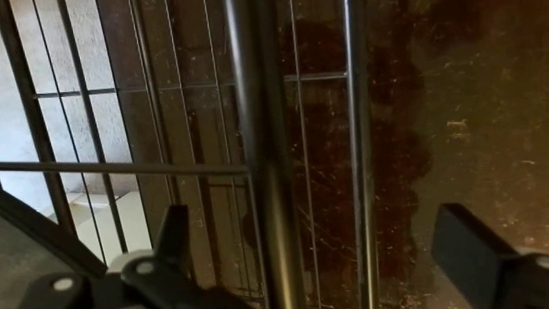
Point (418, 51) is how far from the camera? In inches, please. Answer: It's 16.7 inches away.
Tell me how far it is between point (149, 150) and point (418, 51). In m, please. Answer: Approximately 0.323 meters.
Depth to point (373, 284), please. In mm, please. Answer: The camera is 347 millimeters from point (373, 284).
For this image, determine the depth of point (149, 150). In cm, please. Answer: It's about 55.6 centimeters away.
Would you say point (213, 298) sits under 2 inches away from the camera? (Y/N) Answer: N.
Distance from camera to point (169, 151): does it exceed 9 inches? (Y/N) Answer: Y.
